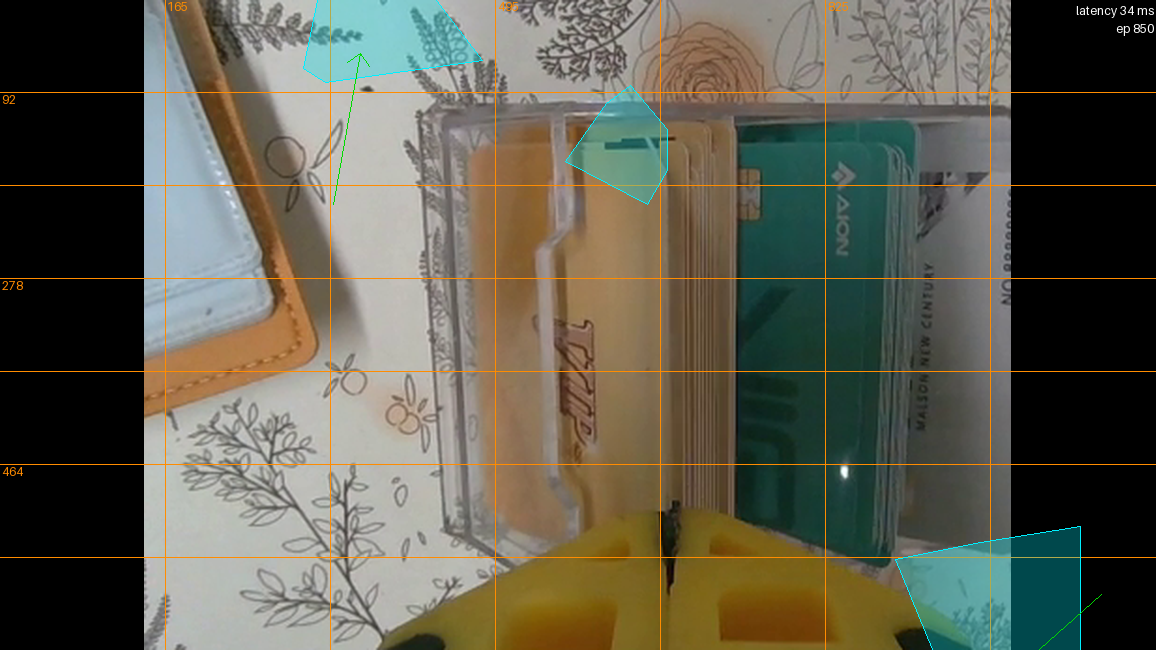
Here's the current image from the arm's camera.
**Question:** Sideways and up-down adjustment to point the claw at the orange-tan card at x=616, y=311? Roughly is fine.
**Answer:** 1 cm to the left and 0 cm up.

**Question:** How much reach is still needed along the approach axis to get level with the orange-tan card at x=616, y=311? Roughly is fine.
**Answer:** About 6 cm, forward only.

